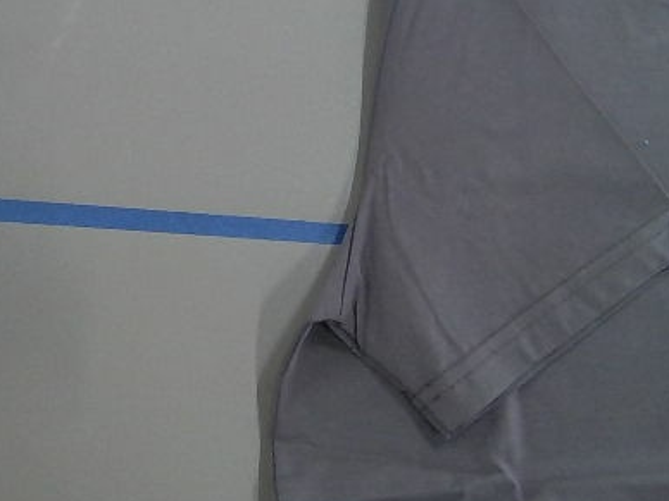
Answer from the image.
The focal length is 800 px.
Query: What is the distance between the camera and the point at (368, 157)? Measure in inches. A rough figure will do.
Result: 15 in.
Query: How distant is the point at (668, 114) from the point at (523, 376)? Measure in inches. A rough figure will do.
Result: 7 in.
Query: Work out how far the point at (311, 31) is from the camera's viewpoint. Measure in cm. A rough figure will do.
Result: 39 cm.
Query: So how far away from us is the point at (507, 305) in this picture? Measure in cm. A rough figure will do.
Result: 37 cm.
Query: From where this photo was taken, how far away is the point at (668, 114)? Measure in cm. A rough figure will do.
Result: 43 cm.
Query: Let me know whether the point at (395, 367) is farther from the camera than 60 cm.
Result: No.
